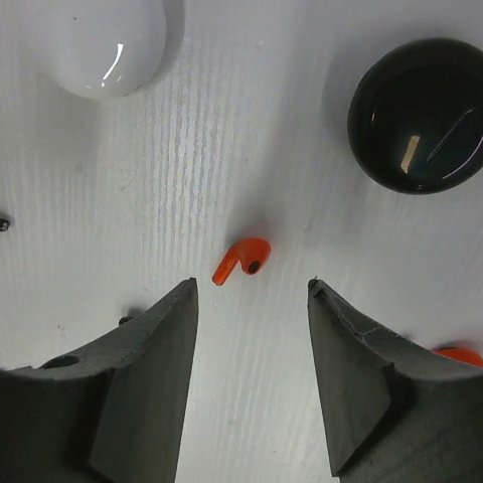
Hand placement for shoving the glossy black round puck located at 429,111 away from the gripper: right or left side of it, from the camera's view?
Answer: left
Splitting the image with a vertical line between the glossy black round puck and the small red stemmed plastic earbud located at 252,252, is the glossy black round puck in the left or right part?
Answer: right
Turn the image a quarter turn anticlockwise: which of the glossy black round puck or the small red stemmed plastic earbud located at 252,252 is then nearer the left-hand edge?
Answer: the glossy black round puck
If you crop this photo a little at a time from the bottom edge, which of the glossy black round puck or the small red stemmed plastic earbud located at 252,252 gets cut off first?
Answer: the small red stemmed plastic earbud
